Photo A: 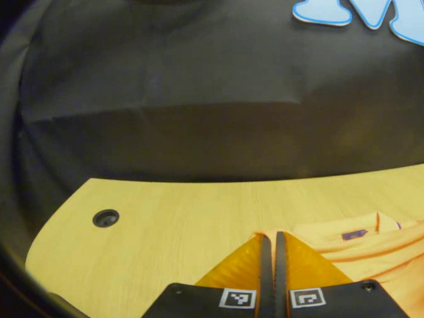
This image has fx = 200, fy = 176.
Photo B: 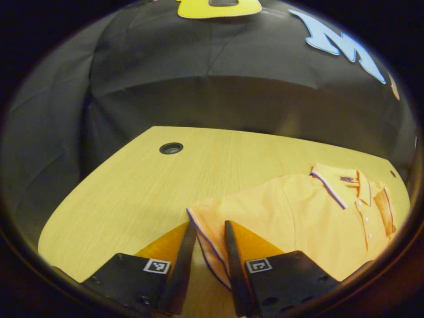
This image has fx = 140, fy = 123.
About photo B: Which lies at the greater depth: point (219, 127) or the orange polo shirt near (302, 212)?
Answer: point (219, 127)
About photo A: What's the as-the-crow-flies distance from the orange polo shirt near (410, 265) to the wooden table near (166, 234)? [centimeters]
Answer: approx. 34.1 centimeters
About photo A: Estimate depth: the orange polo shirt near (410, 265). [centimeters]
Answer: approx. 11.8 centimeters
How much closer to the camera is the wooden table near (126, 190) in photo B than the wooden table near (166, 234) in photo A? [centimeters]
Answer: 9.1 centimeters
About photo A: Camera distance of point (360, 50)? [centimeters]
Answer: approx. 27.2 centimeters
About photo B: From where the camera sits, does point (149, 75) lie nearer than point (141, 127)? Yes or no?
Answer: yes
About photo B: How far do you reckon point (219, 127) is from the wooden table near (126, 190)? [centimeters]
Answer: approx. 33.3 centimeters
